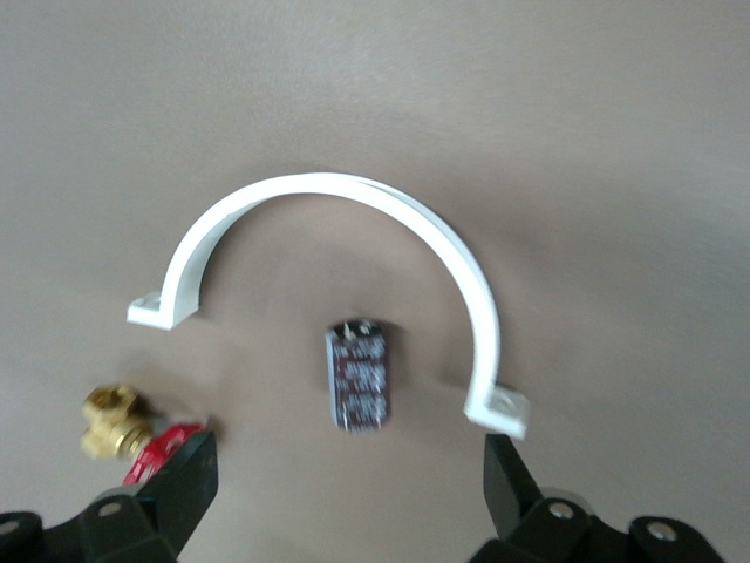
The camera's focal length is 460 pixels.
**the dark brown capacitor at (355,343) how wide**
roughly 1 inch

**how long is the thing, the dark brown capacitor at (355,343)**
roughly 2 inches

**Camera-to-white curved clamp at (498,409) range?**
roughly 8 inches

